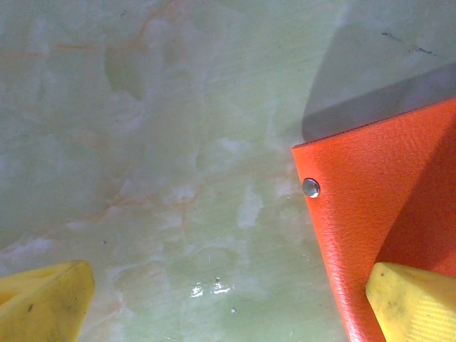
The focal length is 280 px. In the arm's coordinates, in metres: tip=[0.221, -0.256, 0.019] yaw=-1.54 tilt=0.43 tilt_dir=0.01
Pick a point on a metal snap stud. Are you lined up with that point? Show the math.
Metal snap stud: pixel (311, 188)
Spot straight below the gripper: (231, 250)
Error right in the image ≈ 0.026 m
Error up in the image ≈ 0.024 m
Image right, in the arm's axes = (cos(yaw), sin(yaw)) = (cos(-1.54), sin(-1.54)) = (0.031, -1.000)
Image up, in the arm's axes = (-sin(yaw), cos(yaw)) = (1.000, 0.031)
Move = error right × image right + error up × image up = 0.026 × (0.031, -1.000) + 0.024 × (1.000, 0.031) = (0.025, -0.025) m
Goal = tip + move = (0.221, -0.256) + (0.025, -0.025) = (0.246, -0.281) m
Distance to move = √(0.025² + (-0.025)²) = 0.035 m
Lined up (within 0.02 m)? 0.035 ≥ 0.02, so no
